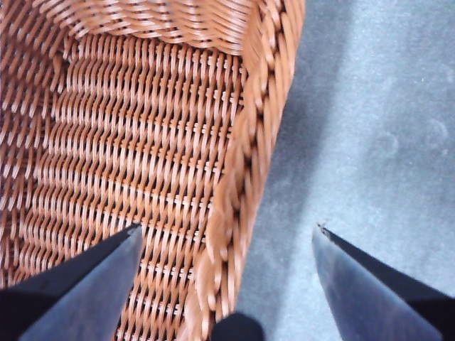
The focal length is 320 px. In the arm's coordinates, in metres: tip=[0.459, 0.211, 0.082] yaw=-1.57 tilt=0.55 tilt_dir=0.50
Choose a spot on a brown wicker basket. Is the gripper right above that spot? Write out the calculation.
Brown wicker basket: at (143, 106)
Spot straight below the gripper: (232, 231)
Gap right in the picture ~ -0.072 m
Gap up in the picture ~ 0.072 m
Picture right, in the arm's axes = (cos(yaw), sin(yaw)) = (cos(-1.57), sin(-1.57)) = (0.001, -1.000)
Picture up, in the arm's axes = (-sin(yaw), cos(yaw)) = (1.000, 0.001)
Move = gap right * picture right + gap up * picture up = -0.072 * (0.001, -1.000) + 0.072 * (1.000, 0.001) = (0.072, 0.072) m
Target = tip + move = (0.459, 0.211) + (0.072, 0.072) = (0.531, 0.283) m
Length of the move = sqrt(0.072**2 + 0.072**2) = 0.102 m
Lined up (within 0.02 m)? 0.102 >= 0.02, so no
